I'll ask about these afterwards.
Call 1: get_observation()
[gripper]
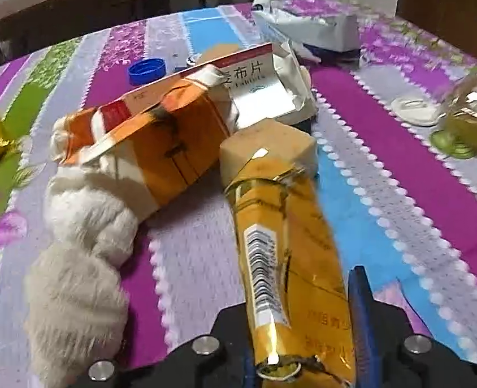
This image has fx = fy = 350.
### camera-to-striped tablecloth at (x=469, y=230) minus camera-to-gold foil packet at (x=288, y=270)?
6.4 centimetres

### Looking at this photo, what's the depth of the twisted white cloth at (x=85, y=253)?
14.3 centimetres

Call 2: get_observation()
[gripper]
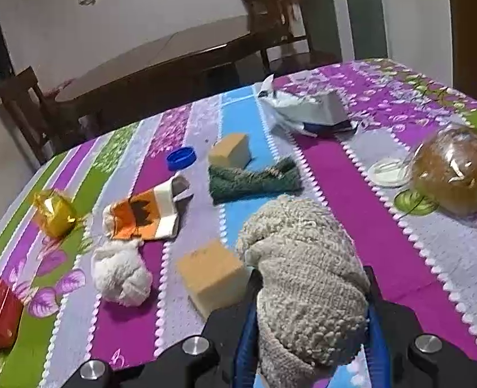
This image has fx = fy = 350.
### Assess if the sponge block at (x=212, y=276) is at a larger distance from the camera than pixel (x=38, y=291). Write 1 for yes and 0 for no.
0

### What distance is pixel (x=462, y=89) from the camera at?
181.0 centimetres

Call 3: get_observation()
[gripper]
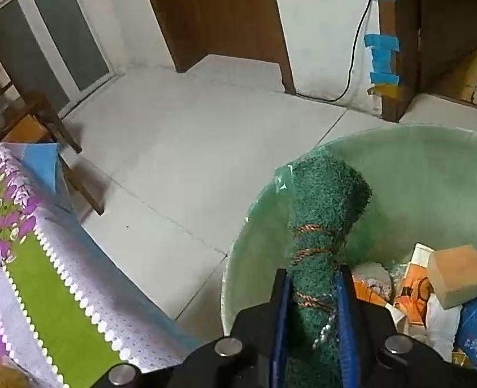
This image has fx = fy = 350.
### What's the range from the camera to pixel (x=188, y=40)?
195.7 centimetres

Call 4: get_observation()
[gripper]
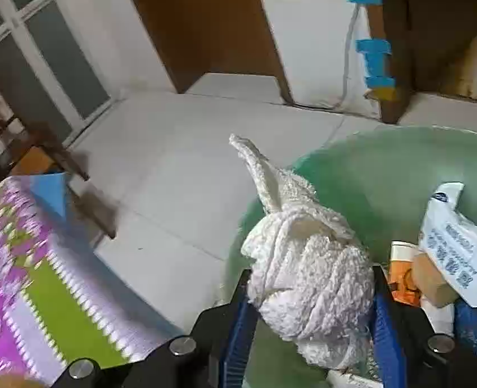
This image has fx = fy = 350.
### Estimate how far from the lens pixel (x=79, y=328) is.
22.4 centimetres

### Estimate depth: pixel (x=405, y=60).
114.4 centimetres

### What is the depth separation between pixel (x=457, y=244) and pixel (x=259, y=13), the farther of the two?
105.2 centimetres

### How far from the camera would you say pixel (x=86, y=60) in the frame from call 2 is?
214.7 centimetres

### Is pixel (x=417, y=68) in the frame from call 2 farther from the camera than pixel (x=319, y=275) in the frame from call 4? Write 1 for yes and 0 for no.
1

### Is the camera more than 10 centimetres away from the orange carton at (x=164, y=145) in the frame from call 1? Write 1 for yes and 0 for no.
1

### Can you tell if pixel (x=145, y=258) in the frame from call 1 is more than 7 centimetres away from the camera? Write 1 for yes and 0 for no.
1

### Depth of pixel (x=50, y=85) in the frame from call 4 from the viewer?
205.9 centimetres

